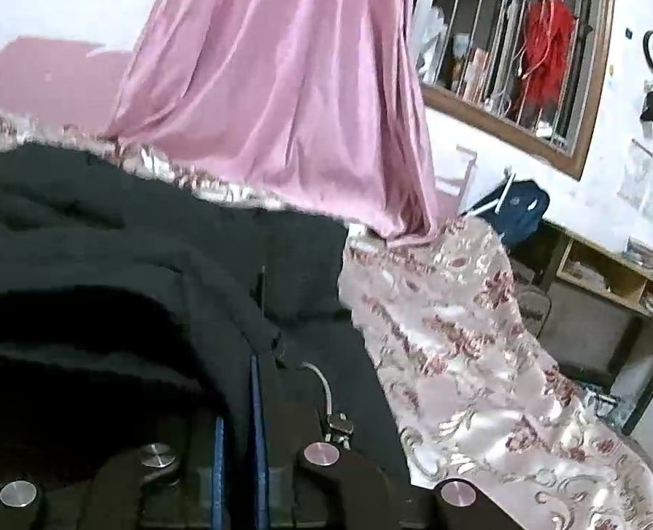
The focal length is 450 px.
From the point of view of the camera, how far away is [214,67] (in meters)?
1.161

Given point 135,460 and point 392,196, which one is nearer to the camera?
point 135,460

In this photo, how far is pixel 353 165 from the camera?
1.269 metres

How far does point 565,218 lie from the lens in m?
1.557

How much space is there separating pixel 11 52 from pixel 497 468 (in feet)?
5.249

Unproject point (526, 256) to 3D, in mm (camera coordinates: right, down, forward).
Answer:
(623, -22, 1293)

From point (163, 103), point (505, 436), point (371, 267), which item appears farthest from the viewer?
point (163, 103)

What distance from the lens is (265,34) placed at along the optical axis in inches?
45.76

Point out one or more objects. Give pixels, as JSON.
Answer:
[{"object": "black coat", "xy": [21, 256]}]

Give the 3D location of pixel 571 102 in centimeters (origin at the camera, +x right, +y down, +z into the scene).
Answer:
(97.9, -59.2, 146.7)

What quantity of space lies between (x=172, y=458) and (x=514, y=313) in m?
0.920

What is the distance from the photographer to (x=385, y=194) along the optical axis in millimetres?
1309

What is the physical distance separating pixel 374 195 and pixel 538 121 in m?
0.745

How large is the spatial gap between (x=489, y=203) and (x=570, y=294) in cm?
40.7

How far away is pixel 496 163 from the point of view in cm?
144.5

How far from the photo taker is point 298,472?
73 millimetres

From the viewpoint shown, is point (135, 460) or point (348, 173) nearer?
point (135, 460)

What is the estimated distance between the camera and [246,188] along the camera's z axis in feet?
3.691
